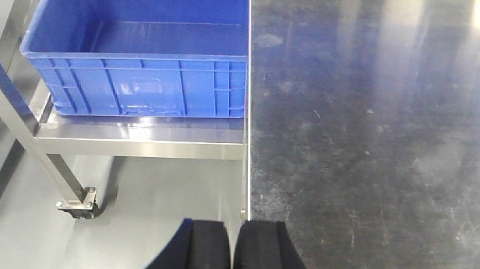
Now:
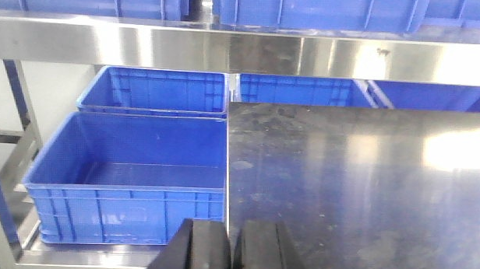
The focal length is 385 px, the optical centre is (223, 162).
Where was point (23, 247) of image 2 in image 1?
[39, 120]
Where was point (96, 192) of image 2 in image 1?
[103, 61]
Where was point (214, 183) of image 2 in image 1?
[236, 48]
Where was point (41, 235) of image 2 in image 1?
[55, 106]
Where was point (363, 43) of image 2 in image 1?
out of view
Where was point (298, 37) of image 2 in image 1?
out of view
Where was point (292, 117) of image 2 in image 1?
out of view
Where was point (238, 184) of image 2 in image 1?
[264, 69]
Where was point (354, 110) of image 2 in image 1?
out of view
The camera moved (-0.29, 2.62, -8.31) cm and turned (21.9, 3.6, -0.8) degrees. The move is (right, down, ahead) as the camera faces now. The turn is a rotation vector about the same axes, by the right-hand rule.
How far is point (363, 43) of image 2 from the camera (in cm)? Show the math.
Same point in image 1: out of view, so can't triangulate
Estimated depth ~ 55.1 cm
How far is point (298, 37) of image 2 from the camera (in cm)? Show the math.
Same point in image 1: out of view, so can't triangulate
Estimated depth ~ 54.7 cm
